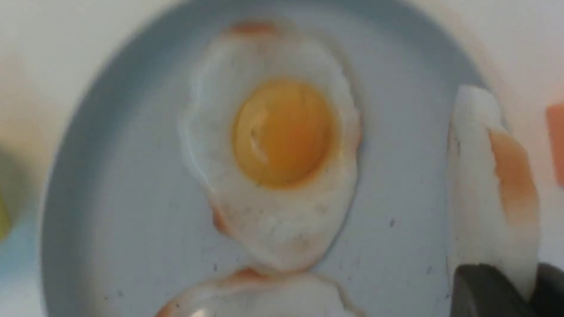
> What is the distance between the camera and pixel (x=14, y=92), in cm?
Pixel (x=14, y=92) sits about 18.9 centimeters away.
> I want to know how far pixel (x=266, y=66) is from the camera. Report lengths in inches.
That's 7.9 inches.
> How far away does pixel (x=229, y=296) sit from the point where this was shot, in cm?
The depth is 21.1 centimeters.
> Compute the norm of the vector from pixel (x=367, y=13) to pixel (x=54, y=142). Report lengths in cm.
Approximately 12.3 centimeters.
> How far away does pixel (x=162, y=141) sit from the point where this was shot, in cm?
About 19.9 centimeters from the camera.
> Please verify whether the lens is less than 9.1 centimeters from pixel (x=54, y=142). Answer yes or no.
No.
